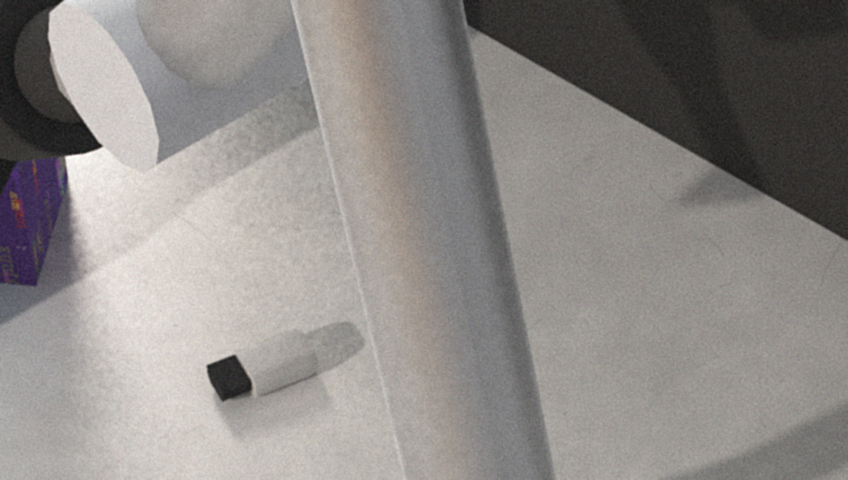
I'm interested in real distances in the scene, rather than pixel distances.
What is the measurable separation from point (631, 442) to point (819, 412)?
0.106 metres

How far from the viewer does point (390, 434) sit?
1.580m

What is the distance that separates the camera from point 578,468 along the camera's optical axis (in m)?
1.562

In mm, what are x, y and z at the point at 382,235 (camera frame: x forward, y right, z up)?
(1030, -15, 2)

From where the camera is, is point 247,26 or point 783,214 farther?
point 783,214

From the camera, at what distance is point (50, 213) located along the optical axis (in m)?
1.674

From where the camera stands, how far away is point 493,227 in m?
1.044

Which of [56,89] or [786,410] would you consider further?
[786,410]

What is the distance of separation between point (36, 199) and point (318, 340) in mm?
179

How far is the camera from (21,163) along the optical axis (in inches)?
62.71

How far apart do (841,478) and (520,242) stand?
0.800ft

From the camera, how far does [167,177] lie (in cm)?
171.5

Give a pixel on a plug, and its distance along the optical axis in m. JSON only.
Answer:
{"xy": [264, 365], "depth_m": 1.592}

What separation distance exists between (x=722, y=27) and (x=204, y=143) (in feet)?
1.059

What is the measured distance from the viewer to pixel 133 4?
1.129 metres

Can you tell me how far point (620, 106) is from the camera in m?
1.746

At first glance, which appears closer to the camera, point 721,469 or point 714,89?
point 721,469

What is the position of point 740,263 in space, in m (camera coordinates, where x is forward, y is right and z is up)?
(1.664, 0.183, -0.014)
